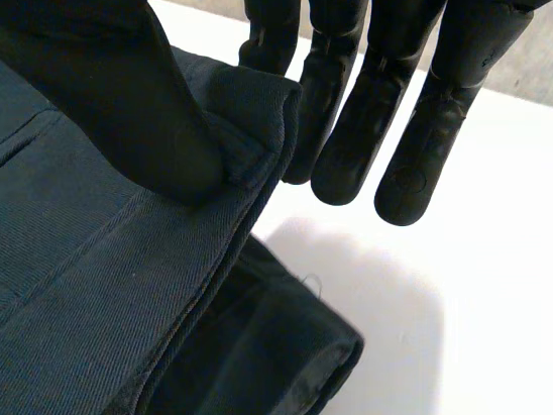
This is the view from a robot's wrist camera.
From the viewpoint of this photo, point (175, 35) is 515 millimeters away.
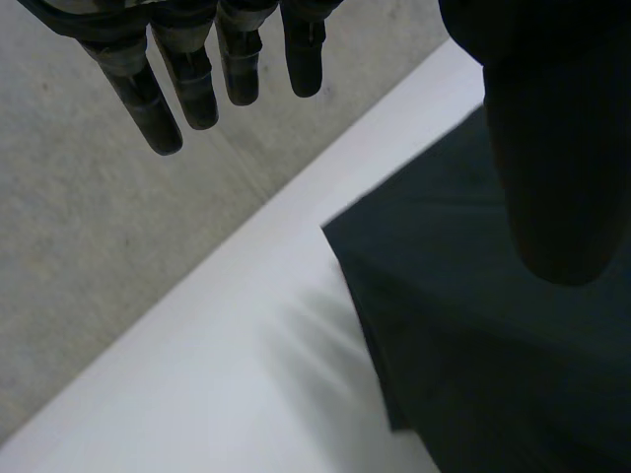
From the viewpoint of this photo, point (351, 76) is 696 millimeters away.
